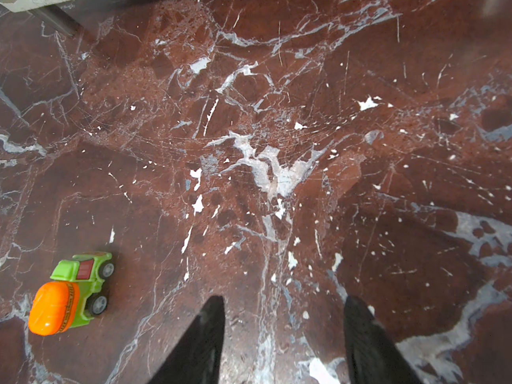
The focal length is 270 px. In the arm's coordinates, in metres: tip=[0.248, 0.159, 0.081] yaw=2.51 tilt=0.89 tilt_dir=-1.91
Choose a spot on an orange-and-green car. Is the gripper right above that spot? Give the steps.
Orange-and-green car: at (70, 294)
Spot straight below the gripper: (319, 291)
Offset right in the picture ≈ -0.165 m
Offset up in the picture ≈ -0.003 m
Picture right, in the arm's axes = (cos(yaw), sin(yaw)) = (cos(2.51), sin(2.51)) = (-0.807, 0.590)
Picture up, in the arm's axes = (-sin(yaw), cos(yaw)) = (-0.590, -0.807)
Move = offset right × picture right + offset up × picture up = -0.165 × (-0.807, 0.590) + (-0.003) × (-0.590, -0.807) = (0.135, -0.095) m
Target = tip + move = (0.248, 0.159) + (0.135, -0.095) = (0.383, 0.064) m
Distance to move = √(0.135² + (-0.095)²) = 0.165 m
Lined up (within 0.02 m)? 0.165 ≥ 0.02, so no
